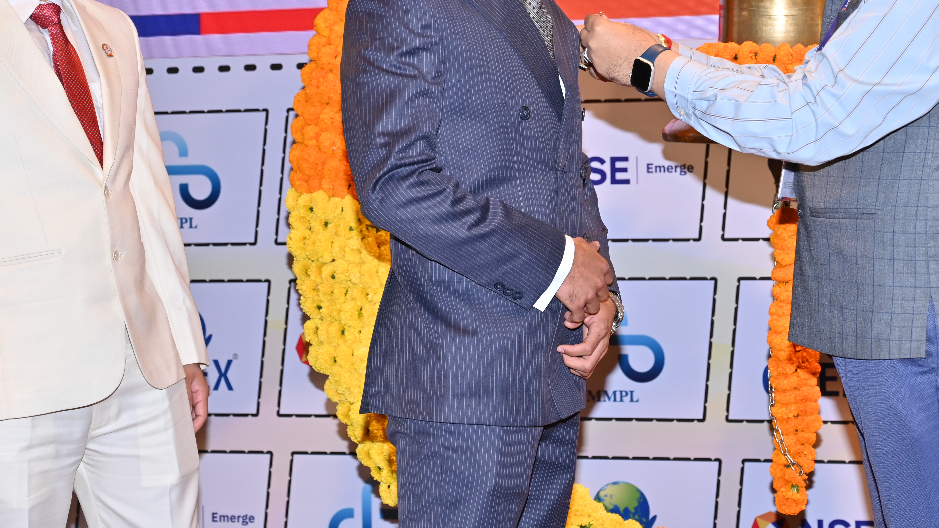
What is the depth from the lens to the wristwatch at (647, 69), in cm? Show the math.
Opposite edges: (659, 43), (643, 93)
True span across the view: about 7.5 cm
Span in the image = sqrt((659 - 643)^2 + (93 - 43)^2) = 52 px
Focal length: about 2120 px
Depth = focal length * true span / span in the image = 2120 * 7.5 / 52 = 305.8 cm
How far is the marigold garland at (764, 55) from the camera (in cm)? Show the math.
Opposite edges: (697, 49), (805, 55)
True span across the view: about 19.7 cm
Span in the image = sqrt((805 - 697)^2 + (55 - 49)^2) = 108 px
Depth = focal length * true span / span in the image = 2120 * 19.7 / 108 = 386.7 cm
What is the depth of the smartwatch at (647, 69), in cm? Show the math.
Opposite edges: (658, 43), (641, 92)
True span across the view: about 7.4 cm
Span in the image = sqrt((658 - 641)^2 + (92 - 43)^2) = 52 px
Depth = focal length * true span / span in the image = 2120 * 7.4 / 52 = 301.7 cm
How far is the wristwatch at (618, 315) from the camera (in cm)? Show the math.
Opposite edges: (610, 290), (613, 334)
True span across the view: about 6.1 cm
Span in the image = sqrt((613 - 610)^2 + (334 - 290)^2) = 44 px
Depth = focal length * true span / span in the image = 2120 * 6.1 / 44 = 293.9 cm
